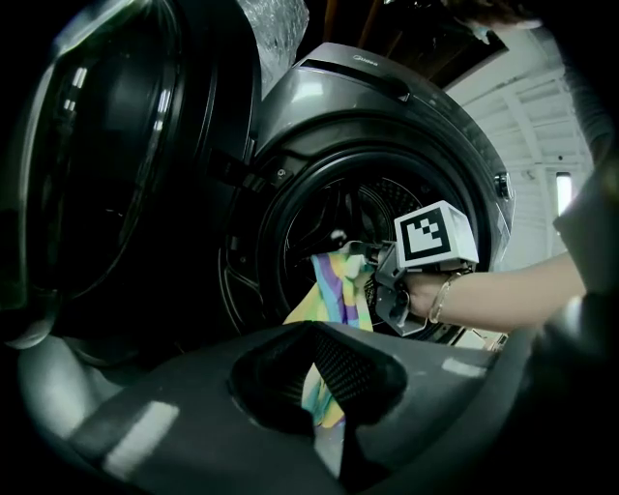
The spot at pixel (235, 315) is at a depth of 215 mm.
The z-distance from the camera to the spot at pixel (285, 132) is 158 mm.
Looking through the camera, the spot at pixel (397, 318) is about 179 mm away.
